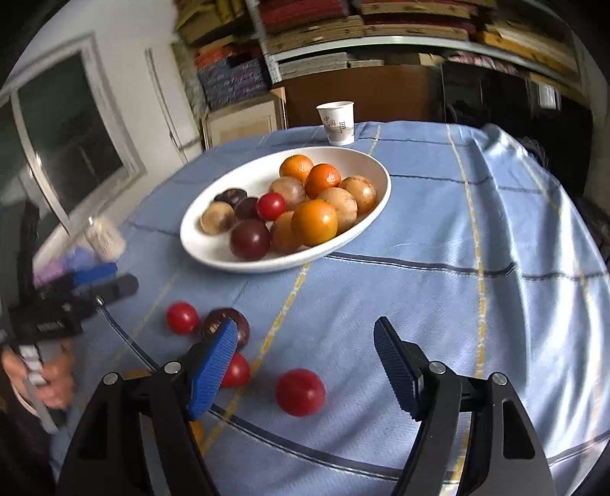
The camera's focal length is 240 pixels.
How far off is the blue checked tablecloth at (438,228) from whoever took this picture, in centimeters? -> 21.4
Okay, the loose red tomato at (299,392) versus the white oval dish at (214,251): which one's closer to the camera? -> loose red tomato
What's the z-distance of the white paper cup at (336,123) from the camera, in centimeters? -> 39.4
